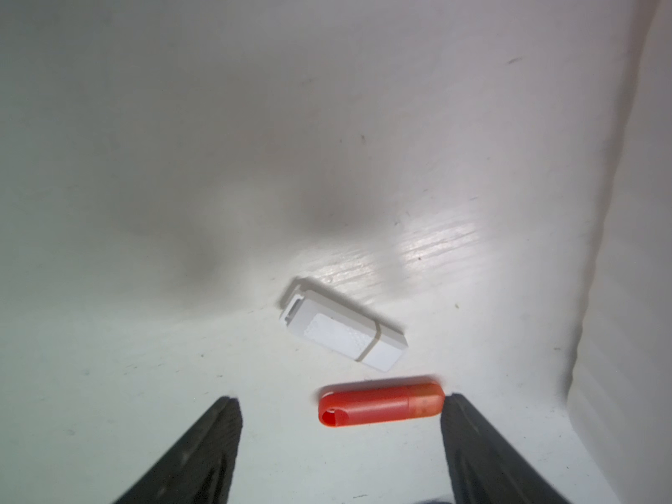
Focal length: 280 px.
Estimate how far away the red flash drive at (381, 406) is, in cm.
13.6
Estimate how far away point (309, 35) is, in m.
0.076
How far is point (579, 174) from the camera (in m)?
0.097
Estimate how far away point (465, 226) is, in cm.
10.4
